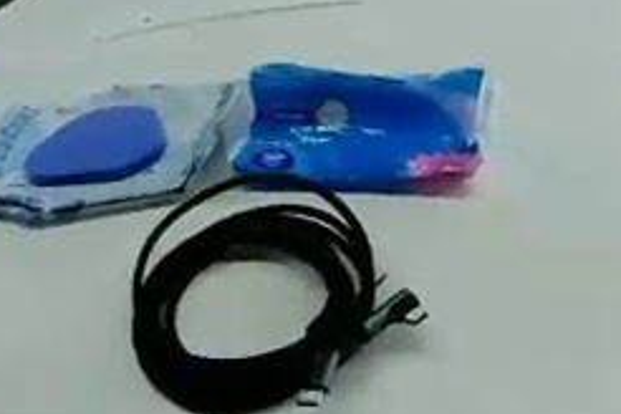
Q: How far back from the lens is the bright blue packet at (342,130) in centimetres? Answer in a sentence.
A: It's roughly 28.8 cm from the lens.
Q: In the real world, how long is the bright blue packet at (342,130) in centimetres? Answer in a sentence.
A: I'd say 12.5 cm.
